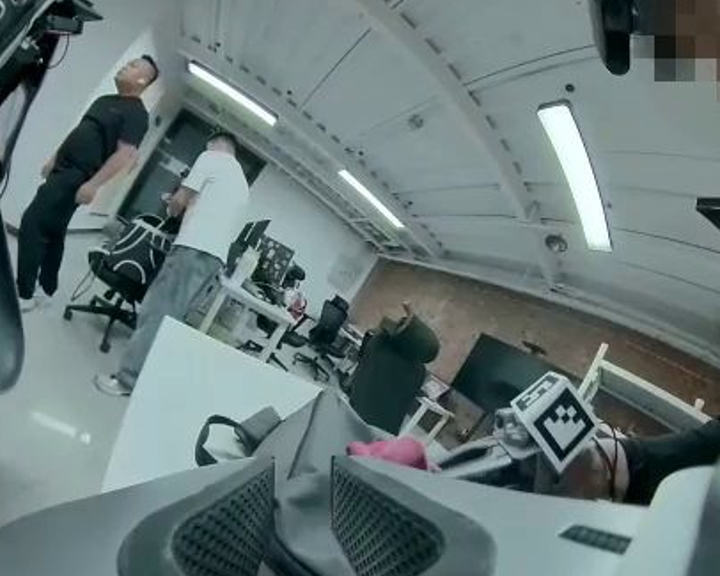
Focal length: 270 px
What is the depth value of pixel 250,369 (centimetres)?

57.7 cm

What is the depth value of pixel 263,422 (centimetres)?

28.9 cm

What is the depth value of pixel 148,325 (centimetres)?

108.3 cm

